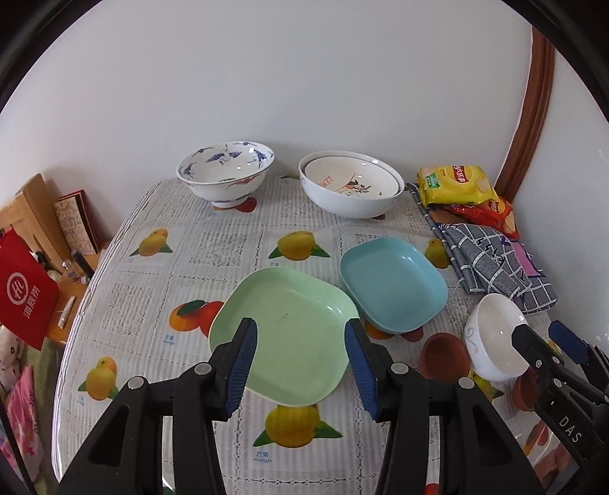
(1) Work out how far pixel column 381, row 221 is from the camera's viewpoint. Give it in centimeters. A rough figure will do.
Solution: It's roughly 41 cm from the lens.
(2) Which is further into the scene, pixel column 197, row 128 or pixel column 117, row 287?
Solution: That would be pixel column 197, row 128.
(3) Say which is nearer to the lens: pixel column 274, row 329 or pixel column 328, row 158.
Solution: It's pixel column 274, row 329.
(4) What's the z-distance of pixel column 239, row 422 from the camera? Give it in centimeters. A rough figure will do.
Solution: Estimated at 19 cm.
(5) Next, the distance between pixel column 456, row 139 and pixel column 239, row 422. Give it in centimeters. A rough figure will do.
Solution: About 70 cm apart.
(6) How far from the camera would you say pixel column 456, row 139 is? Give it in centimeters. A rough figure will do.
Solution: The camera is 43 cm from pixel column 456, row 139.
